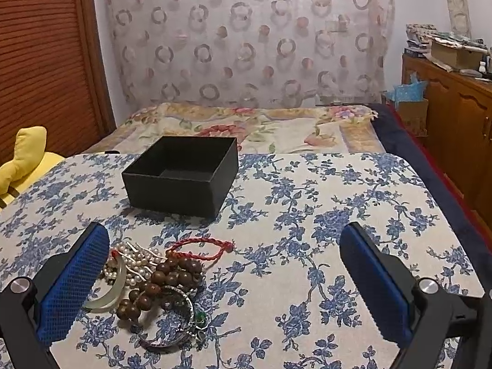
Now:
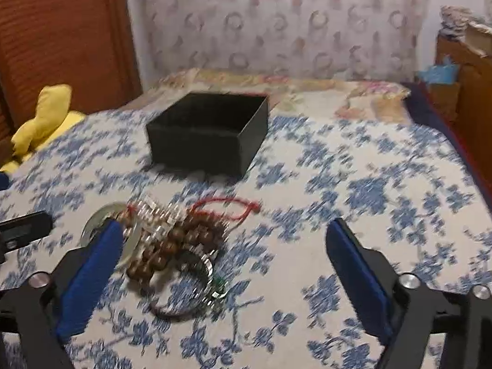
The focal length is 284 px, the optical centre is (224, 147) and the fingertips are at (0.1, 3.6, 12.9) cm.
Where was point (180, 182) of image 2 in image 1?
[158, 225]
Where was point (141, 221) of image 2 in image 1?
[125, 263]
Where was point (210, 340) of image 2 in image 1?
[197, 367]
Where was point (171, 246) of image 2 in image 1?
[154, 287]
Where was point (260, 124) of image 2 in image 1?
[230, 167]
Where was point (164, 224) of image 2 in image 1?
[146, 266]
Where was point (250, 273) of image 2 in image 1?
[227, 307]
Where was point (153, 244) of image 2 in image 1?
[138, 285]
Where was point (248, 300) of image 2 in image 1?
[228, 330]
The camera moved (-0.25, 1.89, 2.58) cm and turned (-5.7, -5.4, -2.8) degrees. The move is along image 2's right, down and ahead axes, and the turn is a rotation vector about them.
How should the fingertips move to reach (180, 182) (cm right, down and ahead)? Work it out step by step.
In image 1: (158, 225)
Lens distortion: too large to triangulate
Estimated depth ≈ 33.6 cm
Right of the camera ≈ -5.2 cm
Down from the camera ≈ 4.3 cm
From the fingertips = (right, down, depth) - fingertips = (-5.2, 4.3, 33.6) - (0.1, 3.6, 12.9) = (-5.3, 0.7, 20.7) cm
Between the fingers? no
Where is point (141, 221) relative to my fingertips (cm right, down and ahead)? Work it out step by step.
In image 1: (125, 263)
Lens distortion: too large to triangulate
Estimated depth ≈ 26.0 cm
Right of the camera ≈ -8.1 cm
Down from the camera ≈ 7.1 cm
From the fingertips = (right, down, depth) - fingertips = (-8.1, 7.1, 26.0) - (0.1, 3.6, 12.9) = (-8.2, 3.5, 13.1) cm
Between the fingers? no
